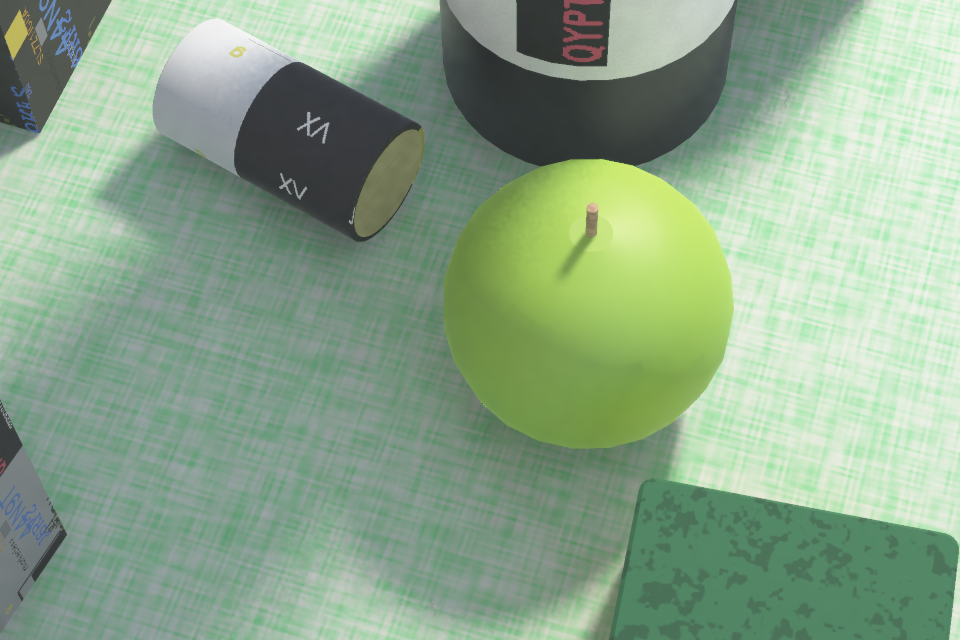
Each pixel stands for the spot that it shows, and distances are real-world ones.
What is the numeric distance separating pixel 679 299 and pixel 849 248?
0.086 meters

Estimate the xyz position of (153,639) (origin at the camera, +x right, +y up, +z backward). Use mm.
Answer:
(-74, -73, -457)

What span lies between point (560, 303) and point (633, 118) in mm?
84

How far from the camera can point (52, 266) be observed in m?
0.507

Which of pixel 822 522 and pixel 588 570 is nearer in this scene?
pixel 822 522

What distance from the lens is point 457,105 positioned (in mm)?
528

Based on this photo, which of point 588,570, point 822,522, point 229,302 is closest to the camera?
point 822,522

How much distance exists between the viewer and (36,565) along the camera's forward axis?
0.461 metres

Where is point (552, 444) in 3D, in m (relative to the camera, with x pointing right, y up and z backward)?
(0.017, -0.030, -0.479)

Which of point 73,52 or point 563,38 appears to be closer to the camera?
point 563,38

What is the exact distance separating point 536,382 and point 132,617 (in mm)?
109

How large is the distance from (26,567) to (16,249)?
3.64 inches

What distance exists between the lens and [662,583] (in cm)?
42.2

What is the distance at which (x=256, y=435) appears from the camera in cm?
48.2

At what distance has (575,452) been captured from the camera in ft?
1.569

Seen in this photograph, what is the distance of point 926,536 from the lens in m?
0.426

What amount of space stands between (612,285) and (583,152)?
8.6 cm

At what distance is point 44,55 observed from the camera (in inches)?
20.30

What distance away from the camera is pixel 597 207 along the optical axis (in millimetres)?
427

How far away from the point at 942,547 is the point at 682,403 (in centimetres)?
6.5

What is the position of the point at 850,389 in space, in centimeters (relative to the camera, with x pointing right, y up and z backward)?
(8.9, -1.7, -48.5)

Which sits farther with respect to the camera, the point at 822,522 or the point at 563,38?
the point at 563,38

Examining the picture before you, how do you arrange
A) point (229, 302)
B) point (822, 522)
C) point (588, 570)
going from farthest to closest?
point (229, 302)
point (588, 570)
point (822, 522)
